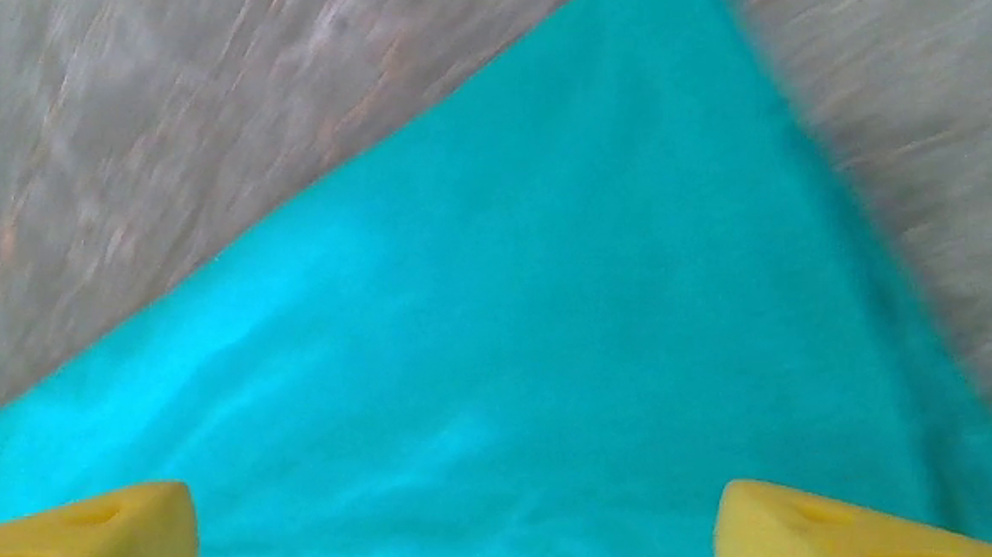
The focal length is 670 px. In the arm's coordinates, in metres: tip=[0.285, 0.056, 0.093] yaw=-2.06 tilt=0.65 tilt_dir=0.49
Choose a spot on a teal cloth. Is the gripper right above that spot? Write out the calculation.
Teal cloth: pixel (459, 399)
Spot straight below the gripper: (626, 381)
Gap right in the image ~ -0.046 m
Gap up in the image ~ -0.012 m
Image right, in the arm's axes = (cos(yaw), sin(yaw)) = (cos(-2.06), sin(-2.06)) = (-0.470, -0.883)
Image up, in the arm's axes = (-sin(yaw), cos(yaw)) = (0.883, -0.470)
Move = gap right * image right + gap up * image up = -0.046 * (-0.470, -0.883) + (-0.012) * (0.883, -0.470) = (0.011, 0.046) m
Goal = tip + move = (0.285, 0.056) + (0.011, 0.046) = (0.296, 0.102) m
Length of the move = sqrt(0.011**2 + 0.046**2) = 0.047 m
Lined up (within 0.02 m)? 0.047 >= 0.02, so no
